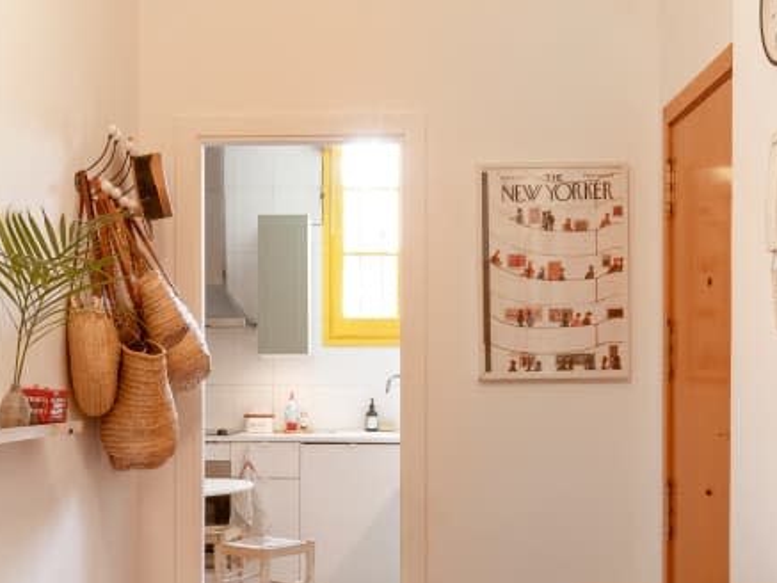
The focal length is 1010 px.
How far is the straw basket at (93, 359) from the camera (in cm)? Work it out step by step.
Endpoints: (93, 299), (93, 419)
Physical size: about 32.7 cm
Apparent size = 419 - 299 = 120 px
Depth = focal length * physical size / apparent size = 1010 * 32.7 / 120 = 275.2 cm
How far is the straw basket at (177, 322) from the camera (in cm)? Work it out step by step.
Endpoints: (143, 271), (199, 383)
Physical size: about 38.2 cm
Apparent size = sqrt((199 - 143)^2 + (383 - 271)^2) = 125 px
Depth = focal length * physical size / apparent size = 1010 * 38.2 / 125 = 308.7 cm
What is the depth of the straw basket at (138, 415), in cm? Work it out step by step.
Endpoints: (139, 348), (138, 469)
Physical size: about 35.3 cm
Apparent size = sqrt((139 - 138)^2 + (469 - 348)^2) = 121 px
Depth = focal length * physical size / apparent size = 1010 * 35.3 / 121 = 294.7 cm
